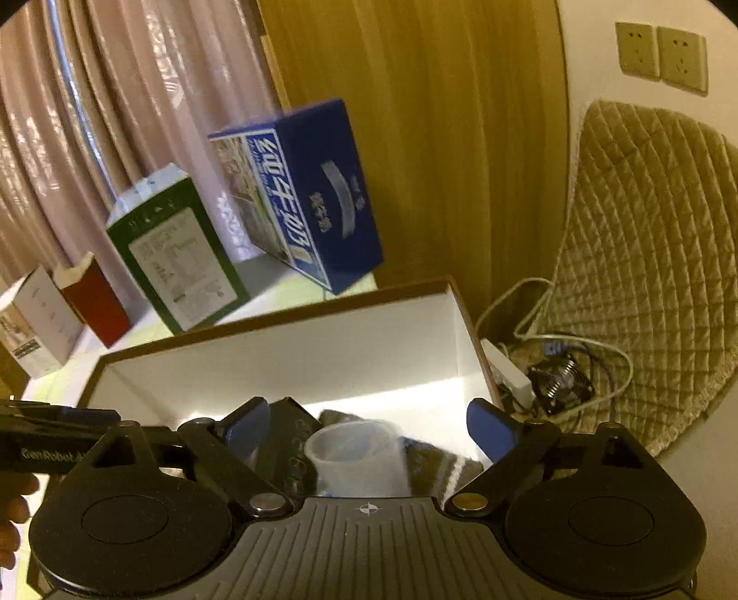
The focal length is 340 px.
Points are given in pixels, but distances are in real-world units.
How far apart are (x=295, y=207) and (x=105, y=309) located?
40.0 centimetres

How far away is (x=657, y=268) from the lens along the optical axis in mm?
368

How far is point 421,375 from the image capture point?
302 mm

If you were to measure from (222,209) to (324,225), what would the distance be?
97.8 centimetres

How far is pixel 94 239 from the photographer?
118.7 cm

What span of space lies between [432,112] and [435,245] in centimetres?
25.2

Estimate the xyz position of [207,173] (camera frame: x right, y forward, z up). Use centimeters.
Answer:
(-62.8, 116.3, 57.2)

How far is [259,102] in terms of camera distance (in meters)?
1.066

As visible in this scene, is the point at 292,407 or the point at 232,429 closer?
the point at 232,429

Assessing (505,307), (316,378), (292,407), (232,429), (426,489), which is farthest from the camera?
(505,307)

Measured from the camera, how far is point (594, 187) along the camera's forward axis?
1.491ft

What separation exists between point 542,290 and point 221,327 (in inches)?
29.23

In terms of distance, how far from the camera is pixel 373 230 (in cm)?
43.9

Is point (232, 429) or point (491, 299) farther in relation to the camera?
point (491, 299)

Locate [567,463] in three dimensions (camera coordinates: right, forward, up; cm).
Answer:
(5.3, 7.5, -3.8)

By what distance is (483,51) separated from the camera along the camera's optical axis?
1.368 ft

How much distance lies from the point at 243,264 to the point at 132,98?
1.073m

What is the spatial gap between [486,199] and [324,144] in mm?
380

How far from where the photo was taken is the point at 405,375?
11.85 inches

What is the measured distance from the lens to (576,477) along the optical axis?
0.058 meters

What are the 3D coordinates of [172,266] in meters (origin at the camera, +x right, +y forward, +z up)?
(-0.252, 0.390, 0.069)

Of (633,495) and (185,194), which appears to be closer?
(633,495)

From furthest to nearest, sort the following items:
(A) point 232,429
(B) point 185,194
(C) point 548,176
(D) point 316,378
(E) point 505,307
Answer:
(E) point 505,307 → (C) point 548,176 → (B) point 185,194 → (D) point 316,378 → (A) point 232,429
